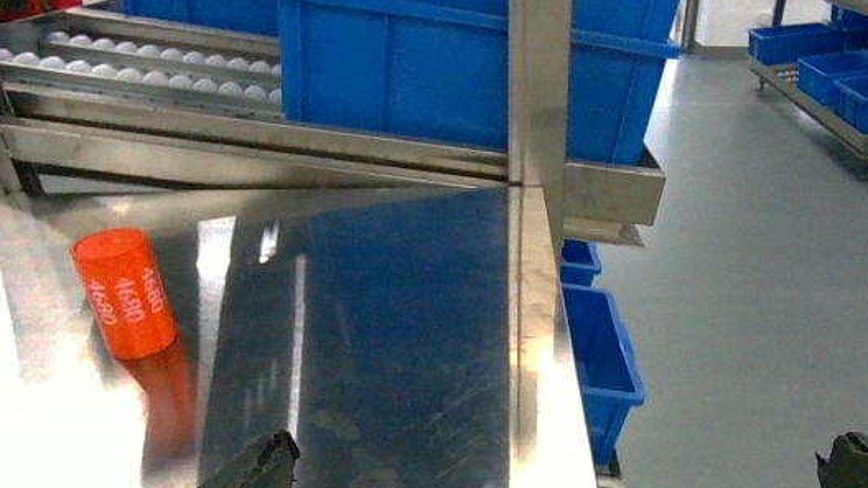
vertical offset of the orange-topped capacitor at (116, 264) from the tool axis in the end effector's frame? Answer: down by 4.9 in
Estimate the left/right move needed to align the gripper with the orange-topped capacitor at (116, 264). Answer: left by 10.4 in
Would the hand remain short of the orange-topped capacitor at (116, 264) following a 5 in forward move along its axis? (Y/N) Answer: Y
